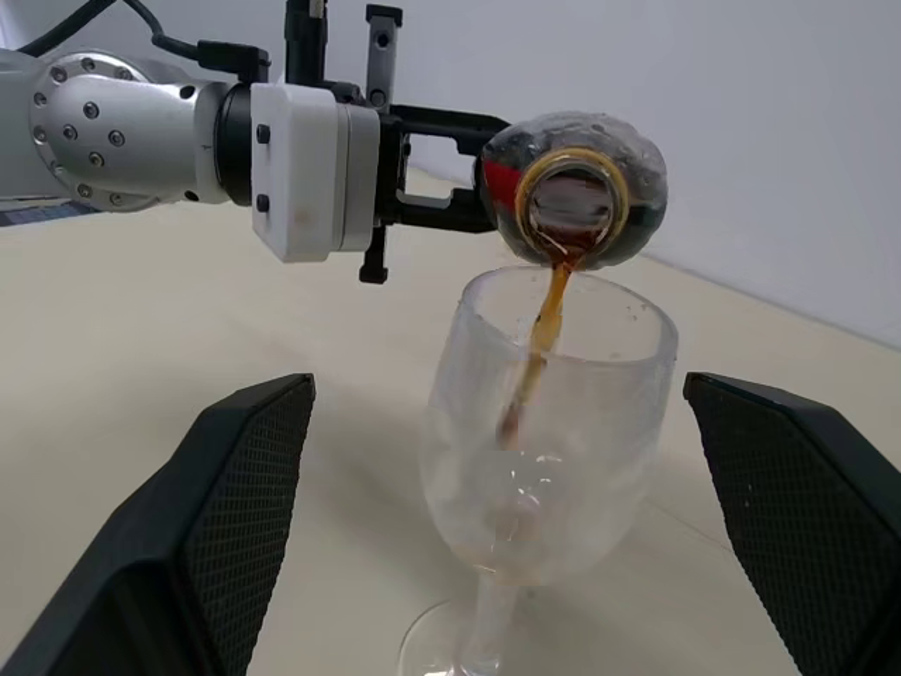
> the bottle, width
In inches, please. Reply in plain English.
Measured across, the bottle comes to 2.3 in.
